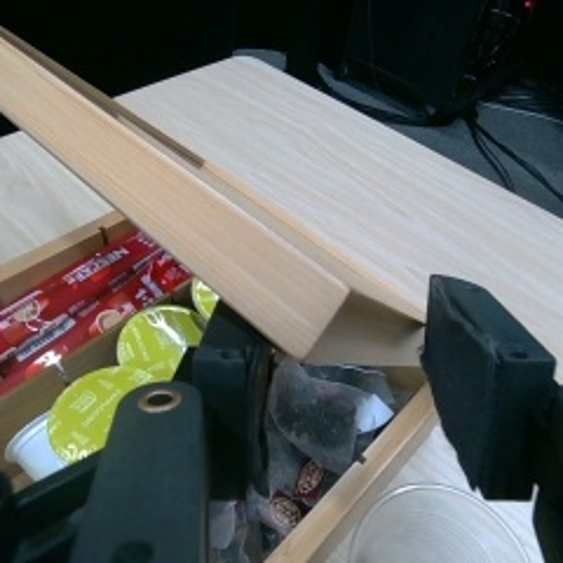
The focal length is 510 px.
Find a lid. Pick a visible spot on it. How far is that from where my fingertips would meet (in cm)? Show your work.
Where the fingertips would meet: pixel (344, 311), depth ≈ 11.2 cm
Lid: pixel (83, 414), depth ≈ 22.6 cm
Ahead = object depth - fingertip depth = 22.6 - 11.2 = 11.4 cm
Right of the fingertips ≈ -10.7 cm
Down from the fingertips ≈ 5.3 cm
Straight-line distance = sqrt(ahead^2 + right^2 + down^2) = sqrt(11.4^2 + (-10.7)^2 + 5.3^2) = 16.5 cm
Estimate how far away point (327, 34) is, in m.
1.824
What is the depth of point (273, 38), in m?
1.775
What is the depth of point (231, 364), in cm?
7.2
